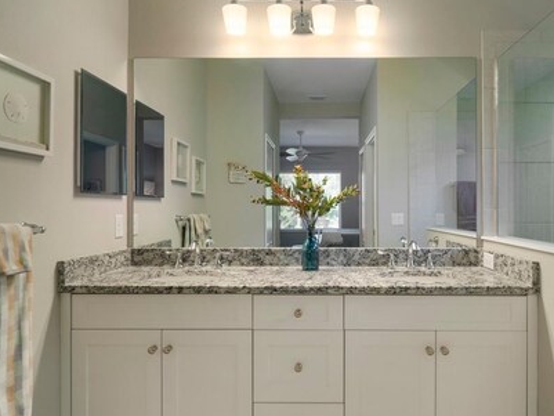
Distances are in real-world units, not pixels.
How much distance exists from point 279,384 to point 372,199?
39.9 inches

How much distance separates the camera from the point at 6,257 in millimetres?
1355

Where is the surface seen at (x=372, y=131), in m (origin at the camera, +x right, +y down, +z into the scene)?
(0.50, -0.39, 2.29)

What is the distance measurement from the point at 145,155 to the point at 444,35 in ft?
5.37

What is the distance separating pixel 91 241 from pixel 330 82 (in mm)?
1369

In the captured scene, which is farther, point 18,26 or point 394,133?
point 394,133

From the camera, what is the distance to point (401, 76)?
2268 millimetres

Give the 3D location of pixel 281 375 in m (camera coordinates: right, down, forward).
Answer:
(0.02, 0.65, 1.73)

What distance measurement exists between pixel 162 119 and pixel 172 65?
0.92 feet

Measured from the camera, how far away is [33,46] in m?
1.67

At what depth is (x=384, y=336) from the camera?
5.56 feet

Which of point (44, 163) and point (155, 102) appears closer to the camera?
point (44, 163)

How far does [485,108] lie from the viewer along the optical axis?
221 cm

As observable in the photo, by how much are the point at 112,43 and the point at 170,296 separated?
126 cm

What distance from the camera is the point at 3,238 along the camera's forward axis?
1.36 metres

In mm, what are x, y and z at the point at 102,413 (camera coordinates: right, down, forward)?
(-666, 799, 1807)

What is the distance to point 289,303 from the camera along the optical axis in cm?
174

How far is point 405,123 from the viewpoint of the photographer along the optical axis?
2.28 meters

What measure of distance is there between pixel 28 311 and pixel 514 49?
7.53 feet

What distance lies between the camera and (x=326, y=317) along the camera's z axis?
1.72m

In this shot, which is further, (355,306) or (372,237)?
(372,237)
